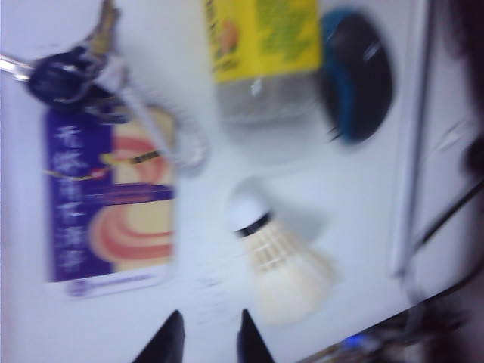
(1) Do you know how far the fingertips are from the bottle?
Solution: It's 13.4 centimetres.
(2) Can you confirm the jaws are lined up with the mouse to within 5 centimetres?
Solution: No.
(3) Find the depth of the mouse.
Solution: I'd estimate 23.5 centimetres.
